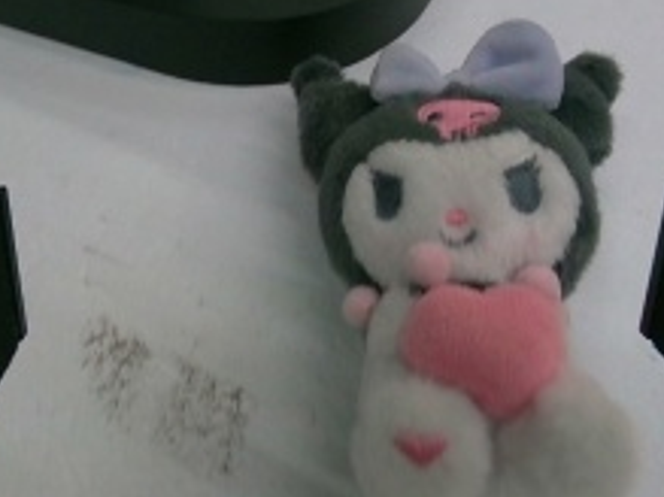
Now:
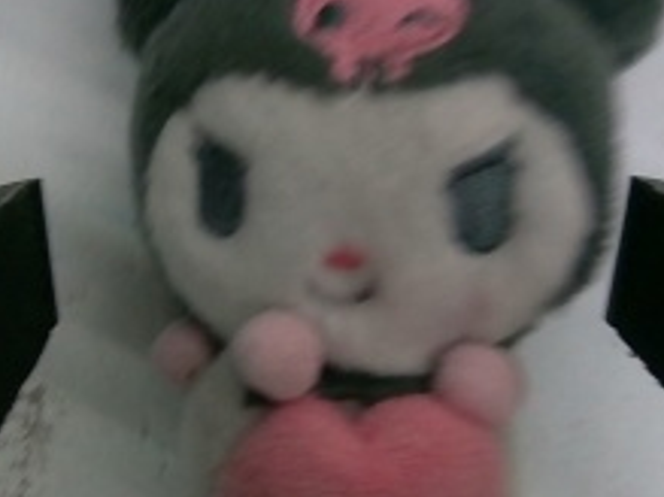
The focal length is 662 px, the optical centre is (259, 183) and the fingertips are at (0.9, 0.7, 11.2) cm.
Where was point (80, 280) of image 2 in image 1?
[264, 321]
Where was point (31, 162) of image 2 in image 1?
[232, 248]
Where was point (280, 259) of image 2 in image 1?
[424, 218]
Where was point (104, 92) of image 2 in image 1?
[276, 209]
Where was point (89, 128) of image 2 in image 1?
[269, 229]
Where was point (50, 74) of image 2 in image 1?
[241, 200]
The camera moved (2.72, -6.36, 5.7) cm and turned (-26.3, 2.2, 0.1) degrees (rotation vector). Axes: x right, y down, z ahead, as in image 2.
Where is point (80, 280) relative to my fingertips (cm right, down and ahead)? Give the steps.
Match in image 1: (264, 321)
Lens distortion: small
Without the rotation = (264, 321) rotated by (26.3, -2.2, -0.1) degrees = (238, 11)
Shift in y = 11 - 280 = -269 px
Pixels from centre = 11 - 183 = -172 px
Depth = (focal length · move down - pixels from centre · move ahead) / shift = (662 · (-6.36) - (-172) · 5.7) / (-269) = (-4210.32 - (-980.4)) / (-269) = -3229.92 / (-269) = 12.0 cm
Right of the camera = (x - centre x) · depth / focal length = (80 - 259) · 12.0 / 662 = -3.2 cm
Down from the camera = (y - centre y) · depth / focal length = (280 - 183) · 12.0 / 662 = 1.8 cm
Offset = (right, down, depth) - fingertips = (-3.2, 1.8, 12.0) - (0.9, 0.7, 11.2) = (-4.1, 1.1, 0.8) cm
Between the fingers? maybe
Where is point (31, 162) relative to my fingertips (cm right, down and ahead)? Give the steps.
Match in image 1: (232, 248)
Lens distortion: small
Without the rotation = (232, 248) rotated by (26.3, -2.2, -0.1) degrees = (203, -67)
Shift in y = -67 - 162 = -229 px
Pixels from centre = -67 - 183 = -250 px
Depth = (focal length · move down - pixels from centre · move ahead) / shift = (662 · (-6.36) - (-250) · 5.7) / (-229) = (-4210.32 - (-1425)) / (-229) = -2785.32 / (-229) = 12.2 cm
Right of the camera = (x - centre x) · depth / focal length = (31 - 259) · 12.2 / 662 = -4.2 cm
Down from the camera = (y - centre y) · depth / focal length = (162 - 183) · 12.2 / 662 = -0.4 cm
Offset = (right, down, depth) - fingertips = (-4.2, -0.4, 12.2) - (0.9, 0.7, 11.2) = (-5.1, -1.1, 1.0) cm
Between the fingers? no
